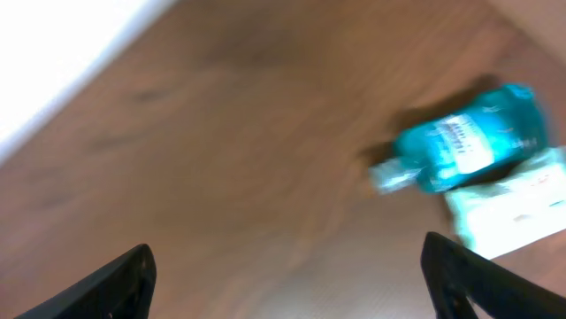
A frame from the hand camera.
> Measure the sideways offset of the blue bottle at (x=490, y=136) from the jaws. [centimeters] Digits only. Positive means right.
22.5
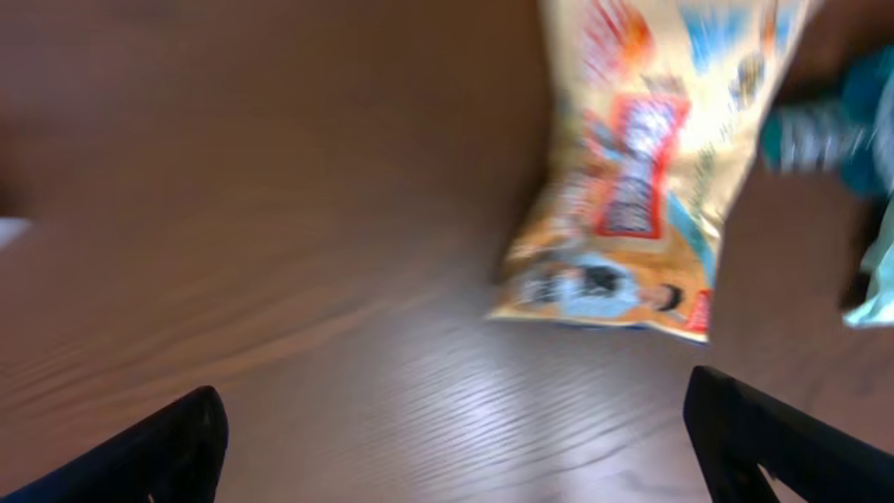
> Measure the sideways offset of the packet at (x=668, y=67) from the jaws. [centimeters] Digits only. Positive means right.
11.2
